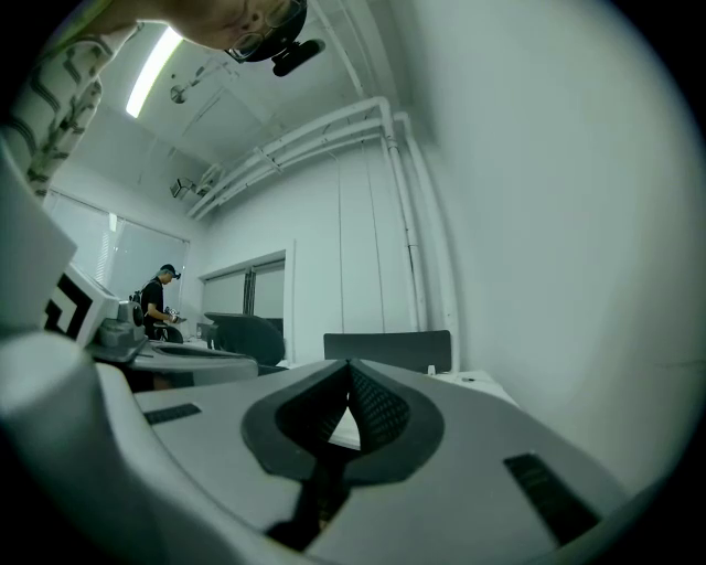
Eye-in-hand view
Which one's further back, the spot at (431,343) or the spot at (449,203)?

spot at (449,203)

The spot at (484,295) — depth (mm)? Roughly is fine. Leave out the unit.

884

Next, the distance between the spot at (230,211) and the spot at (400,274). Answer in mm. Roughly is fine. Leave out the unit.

2730

